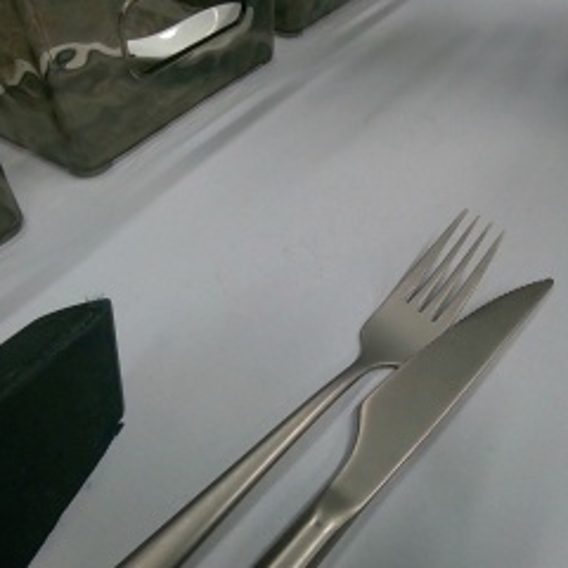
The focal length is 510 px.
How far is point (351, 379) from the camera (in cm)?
16.1
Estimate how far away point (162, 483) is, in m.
0.138
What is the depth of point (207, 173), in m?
0.231
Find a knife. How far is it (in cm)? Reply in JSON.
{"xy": [403, 410], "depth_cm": 15.6}
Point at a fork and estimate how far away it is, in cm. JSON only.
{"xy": [420, 308], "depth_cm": 18.5}
